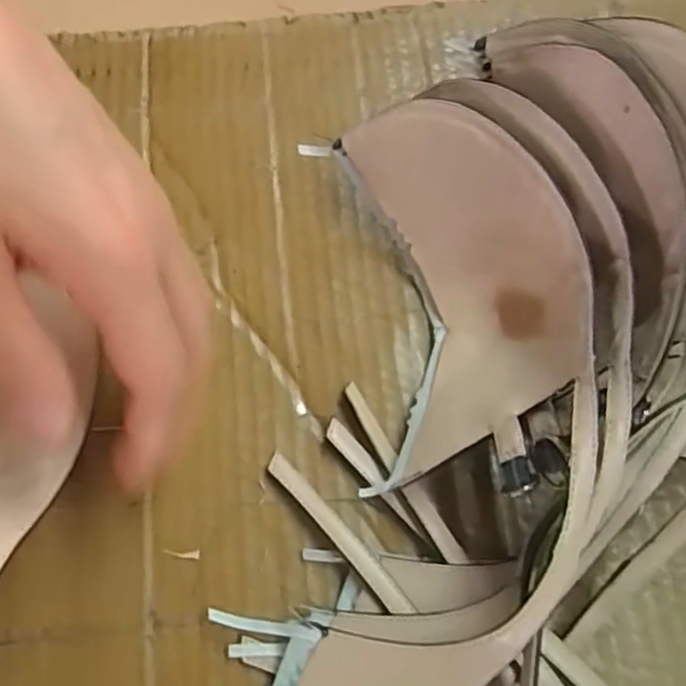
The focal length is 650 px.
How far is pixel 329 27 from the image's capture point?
350mm

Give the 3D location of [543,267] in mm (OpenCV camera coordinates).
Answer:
(78, -29, 254)

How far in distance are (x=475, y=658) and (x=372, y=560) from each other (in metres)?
0.051

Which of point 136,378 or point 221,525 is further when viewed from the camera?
point 221,525

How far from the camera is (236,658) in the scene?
239 mm

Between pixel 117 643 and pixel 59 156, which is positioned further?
pixel 117 643

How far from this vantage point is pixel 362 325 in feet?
0.951

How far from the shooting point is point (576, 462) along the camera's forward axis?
0.205 m

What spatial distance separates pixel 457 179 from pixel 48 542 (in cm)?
21.6

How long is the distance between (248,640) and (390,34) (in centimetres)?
29.7

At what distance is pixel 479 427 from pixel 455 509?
0.138ft

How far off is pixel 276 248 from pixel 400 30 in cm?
14.2

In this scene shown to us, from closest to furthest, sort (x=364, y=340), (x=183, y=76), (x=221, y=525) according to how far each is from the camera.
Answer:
(x=221, y=525) < (x=364, y=340) < (x=183, y=76)

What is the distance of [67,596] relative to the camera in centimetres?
24.8

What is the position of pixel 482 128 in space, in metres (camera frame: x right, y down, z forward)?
(0.053, -0.082, 0.250)

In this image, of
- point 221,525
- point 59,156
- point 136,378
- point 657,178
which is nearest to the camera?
point 59,156

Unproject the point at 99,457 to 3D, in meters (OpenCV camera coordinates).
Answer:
(-0.099, 0.046, 0.266)

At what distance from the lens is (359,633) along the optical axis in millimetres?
228

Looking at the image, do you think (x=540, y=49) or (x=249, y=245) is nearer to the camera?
(x=540, y=49)

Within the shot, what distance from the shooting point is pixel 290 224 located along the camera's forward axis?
0.307 meters

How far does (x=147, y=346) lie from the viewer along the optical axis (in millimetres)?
177

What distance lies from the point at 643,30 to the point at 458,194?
0.088 meters

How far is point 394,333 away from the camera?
0.947ft
